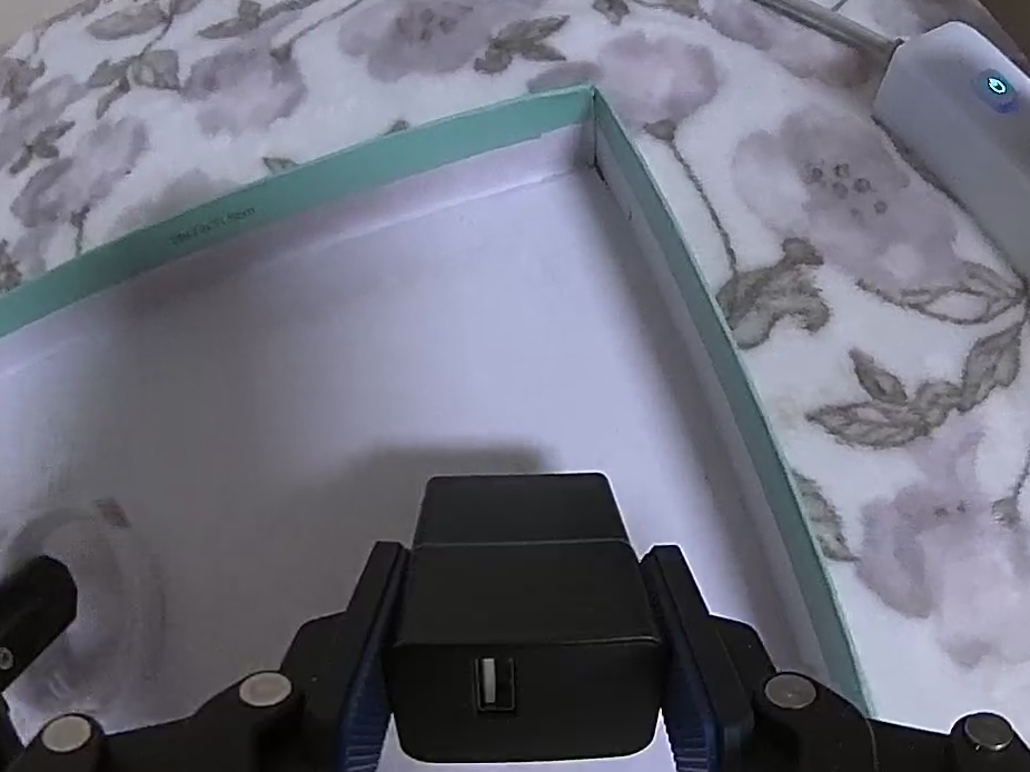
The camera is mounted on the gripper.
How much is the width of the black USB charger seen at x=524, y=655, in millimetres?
About 38 mm
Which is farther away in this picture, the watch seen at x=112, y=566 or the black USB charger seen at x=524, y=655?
The watch
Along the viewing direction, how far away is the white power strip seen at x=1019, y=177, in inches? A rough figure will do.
About 6 in
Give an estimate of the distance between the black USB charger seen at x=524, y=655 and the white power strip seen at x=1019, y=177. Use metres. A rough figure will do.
About 0.20 m
